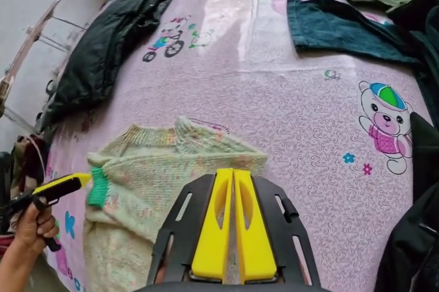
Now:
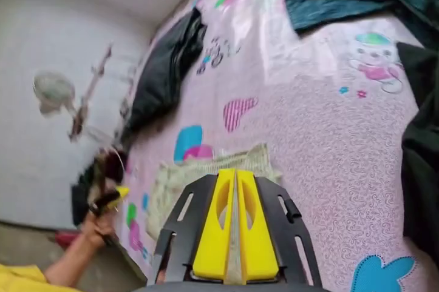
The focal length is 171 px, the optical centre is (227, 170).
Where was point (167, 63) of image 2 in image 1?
[108, 37]
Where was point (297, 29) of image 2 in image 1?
[300, 44]
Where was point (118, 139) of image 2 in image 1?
[39, 127]
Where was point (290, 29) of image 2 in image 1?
[288, 41]
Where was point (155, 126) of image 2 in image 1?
[80, 122]
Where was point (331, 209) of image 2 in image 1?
out of view
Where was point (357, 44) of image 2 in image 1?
[372, 97]
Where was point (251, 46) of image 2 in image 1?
[226, 44]
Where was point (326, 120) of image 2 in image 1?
[320, 192]
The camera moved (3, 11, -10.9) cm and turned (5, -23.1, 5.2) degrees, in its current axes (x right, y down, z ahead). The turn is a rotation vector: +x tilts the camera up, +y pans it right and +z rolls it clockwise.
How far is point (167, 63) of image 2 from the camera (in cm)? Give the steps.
Match in image 1: (108, 37)
Lens distortion: too large to triangulate
Depth ≈ 57.8 cm
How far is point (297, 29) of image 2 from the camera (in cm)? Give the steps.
Match in image 1: (300, 44)
Lens distortion: too large to triangulate
Depth ≈ 28.9 cm
